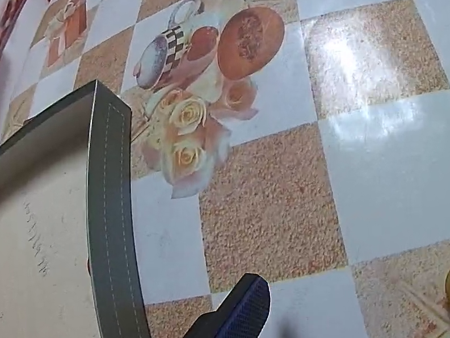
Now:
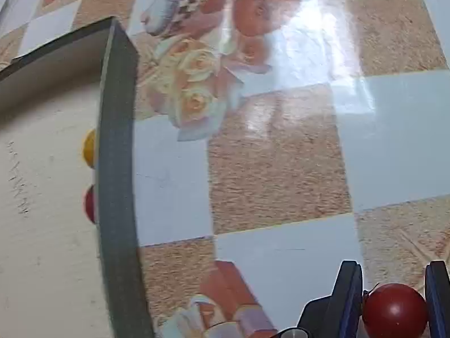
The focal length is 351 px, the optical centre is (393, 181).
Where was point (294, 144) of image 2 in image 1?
[283, 194]
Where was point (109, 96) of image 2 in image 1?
[96, 163]
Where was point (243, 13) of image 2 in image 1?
[227, 55]
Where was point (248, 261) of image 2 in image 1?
hidden
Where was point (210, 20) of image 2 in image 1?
[196, 67]
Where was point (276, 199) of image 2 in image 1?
[268, 255]
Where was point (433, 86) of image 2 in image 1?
[433, 111]
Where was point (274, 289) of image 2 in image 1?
out of view
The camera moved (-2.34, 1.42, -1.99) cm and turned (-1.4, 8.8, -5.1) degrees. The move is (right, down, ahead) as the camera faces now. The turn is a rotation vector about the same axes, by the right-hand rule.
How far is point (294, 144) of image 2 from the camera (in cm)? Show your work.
Match in image 1: (283, 194)
Lens distortion: small
Without the rotation = (283, 194) rotated by (1.4, -8.8, 5.1) degrees = (220, 173)
Shift in x = 220 - 294 = -74 px
Pixels from centre = 220 - 393 = -173 px
Depth = (focal length · move right - pixels from centre · move ahead) / shift = (351 · (-2.34) - (-173) · (-1.99)) / (-74) = (-821.34 - 344.27) / (-74) = -1165.61 / (-74) = 15.8 cm
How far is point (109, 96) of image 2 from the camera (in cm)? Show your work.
Match in image 1: (96, 163)
Lens distortion: too large to triangulate
Depth ≈ 12.0 cm
